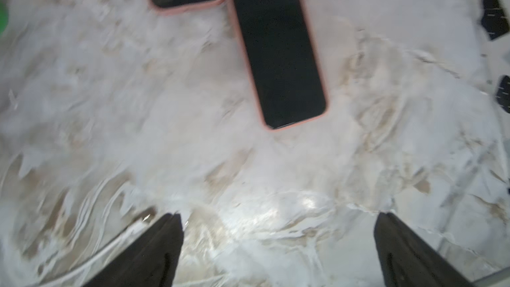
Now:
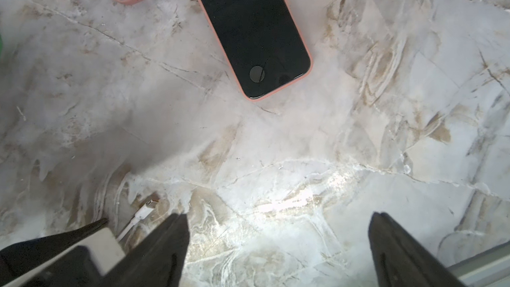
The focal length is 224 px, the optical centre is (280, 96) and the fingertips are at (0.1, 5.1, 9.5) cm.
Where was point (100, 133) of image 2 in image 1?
[104, 136]
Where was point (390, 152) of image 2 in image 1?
[381, 195]
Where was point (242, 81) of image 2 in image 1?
[265, 110]
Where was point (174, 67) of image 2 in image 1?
[197, 83]
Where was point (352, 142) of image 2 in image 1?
[350, 182]
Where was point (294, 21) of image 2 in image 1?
[317, 65]
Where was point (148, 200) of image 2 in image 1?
[144, 215]
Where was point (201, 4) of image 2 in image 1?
[238, 30]
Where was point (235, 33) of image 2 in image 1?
[264, 64]
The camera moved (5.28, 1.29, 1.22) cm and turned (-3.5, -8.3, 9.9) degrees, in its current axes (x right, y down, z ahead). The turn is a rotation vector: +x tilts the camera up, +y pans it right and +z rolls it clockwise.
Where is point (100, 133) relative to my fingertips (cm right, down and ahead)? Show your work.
Match in image 1: (104, 136)
Lens distortion: small
With the camera's turn undone = (104, 136) rotated by (3.5, 8.3, -9.9) degrees = (160, 143)
Disparity in x = 160 - 100 = 60 px
Pixels from centre = 160 - 280 = -120 px
Depth = (focal length * move right - pixels from centre * move ahead) / disparity = (224 * 5.28 - (-120) * 1.22) / 60 = (1182.72 - (-146.4)) / 60 = 1329.12 / 60 = 22.2 cm
Right of the camera: about -17.8 cm
Down from the camera: about 3.4 cm
Offset = (right, down, depth) - fingertips = (-17.8, 3.4, 22.2) - (0.1, 5.1, 9.5) = (-17.9, -1.7, 12.7) cm
Would closing now pinch that exact spot? no
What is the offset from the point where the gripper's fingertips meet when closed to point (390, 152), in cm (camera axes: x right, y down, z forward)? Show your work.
Match in image 1: (381, 195)
Lens distortion: small
With the camera's turn undone = (381, 195) rotated by (3.5, 8.3, -9.9) degrees = (436, 164)
Disparity in x = 436 - 390 = 46 px
Pixels from centre = 436 - 280 = 156 px
Depth = (focal length * move right - pixels from centre * move ahead) / disparity = (224 * 5.28 - 156 * 1.22) / 46 = (1182.72 - 190.32) / 46 = 992.4 / 46 = 21.6 cm
Right of the camera: about 10.6 cm
Down from the camera: about 5.0 cm
Offset = (right, down, depth) - fingertips = (10.6, 5.0, 21.6) - (0.1, 5.1, 9.5) = (10.5, -0.1, 12.1) cm
Would closing now pinch that exact spot? no
